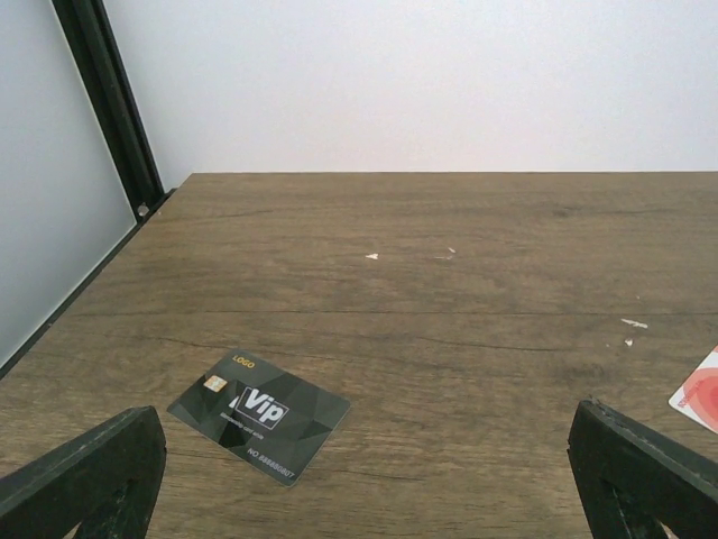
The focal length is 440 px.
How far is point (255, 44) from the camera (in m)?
0.42
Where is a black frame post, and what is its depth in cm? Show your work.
Position in the image: (107, 101)
Edges: (96, 113), (132, 98)
Apparent size = sqrt((132 - 96)**2 + (113 - 98)**2) = 39 px
True size ~ 4.0 cm
Depth = focal length * true size / apparent size = 440 * 4.0 / 39 = 45.1 cm
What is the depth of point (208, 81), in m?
0.45
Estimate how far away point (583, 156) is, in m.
0.46
